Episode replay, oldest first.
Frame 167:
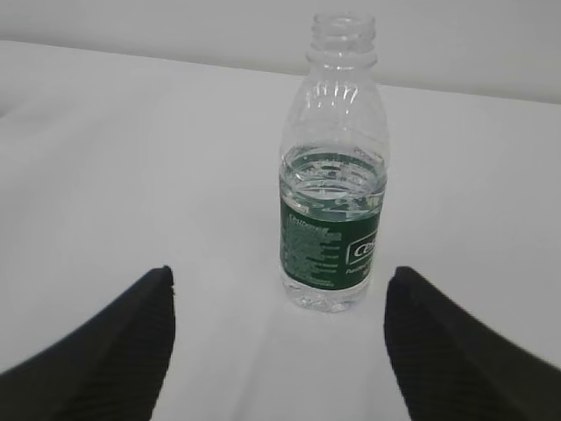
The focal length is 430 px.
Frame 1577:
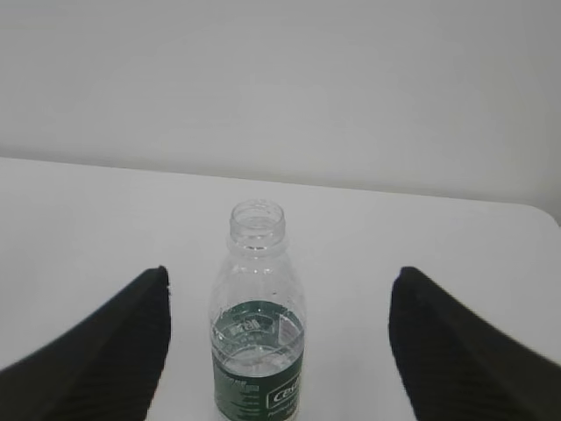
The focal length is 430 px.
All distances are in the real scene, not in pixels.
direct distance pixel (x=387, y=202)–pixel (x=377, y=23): 8.3 inches
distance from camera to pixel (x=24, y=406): 2.4 inches
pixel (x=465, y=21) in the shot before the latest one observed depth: 19.3 inches
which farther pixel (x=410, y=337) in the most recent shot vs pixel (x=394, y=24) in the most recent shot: pixel (x=394, y=24) in the most recent shot
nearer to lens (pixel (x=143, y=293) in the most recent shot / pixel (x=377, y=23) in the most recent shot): pixel (x=143, y=293) in the most recent shot
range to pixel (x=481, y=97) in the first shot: 20.4 inches
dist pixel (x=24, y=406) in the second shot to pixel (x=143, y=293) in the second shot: 1.6 inches
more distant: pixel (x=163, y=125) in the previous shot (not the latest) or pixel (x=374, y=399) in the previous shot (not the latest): pixel (x=163, y=125) in the previous shot (not the latest)
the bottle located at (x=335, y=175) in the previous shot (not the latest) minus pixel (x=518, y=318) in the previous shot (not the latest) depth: -1.6 inches
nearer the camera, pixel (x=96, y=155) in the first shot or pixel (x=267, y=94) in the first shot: pixel (x=96, y=155) in the first shot
